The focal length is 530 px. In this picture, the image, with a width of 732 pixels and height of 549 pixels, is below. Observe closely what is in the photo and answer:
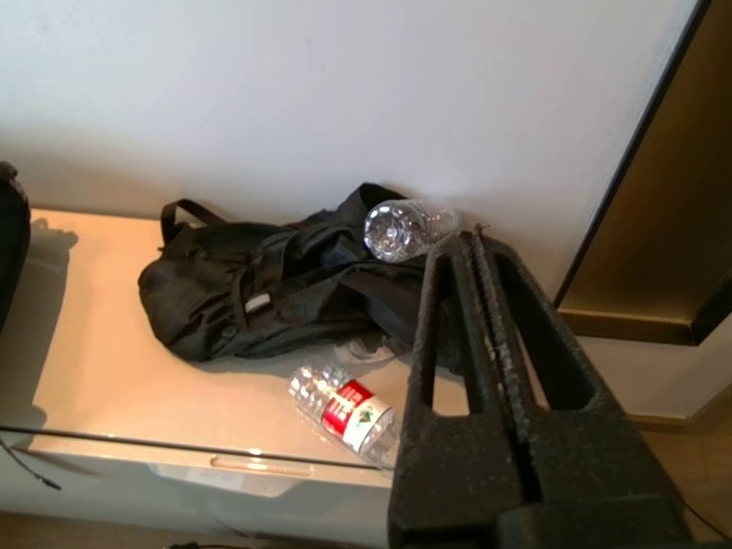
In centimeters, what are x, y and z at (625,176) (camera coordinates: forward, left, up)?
(66.2, -33.8, 12.7)

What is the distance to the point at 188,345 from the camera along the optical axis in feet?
2.191

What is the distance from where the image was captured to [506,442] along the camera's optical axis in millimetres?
76

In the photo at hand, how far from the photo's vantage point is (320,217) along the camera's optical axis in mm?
778

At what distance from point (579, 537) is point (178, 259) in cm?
70.0

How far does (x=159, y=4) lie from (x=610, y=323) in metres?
0.907

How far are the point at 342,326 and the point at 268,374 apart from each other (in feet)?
0.468

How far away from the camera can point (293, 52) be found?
1.945 ft

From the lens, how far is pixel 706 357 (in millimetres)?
1085

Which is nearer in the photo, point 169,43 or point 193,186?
point 169,43

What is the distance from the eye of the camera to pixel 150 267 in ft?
2.315

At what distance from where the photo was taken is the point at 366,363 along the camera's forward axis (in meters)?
0.679

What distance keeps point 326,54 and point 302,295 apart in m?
0.279

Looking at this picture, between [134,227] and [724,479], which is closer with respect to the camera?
[134,227]

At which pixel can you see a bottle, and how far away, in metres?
(348, 411), 0.596 metres

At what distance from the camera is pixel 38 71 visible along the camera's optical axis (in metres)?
0.666

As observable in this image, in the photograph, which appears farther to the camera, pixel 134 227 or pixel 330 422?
pixel 134 227

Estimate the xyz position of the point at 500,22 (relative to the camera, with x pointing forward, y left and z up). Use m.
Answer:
(0.529, -0.139, 0.260)
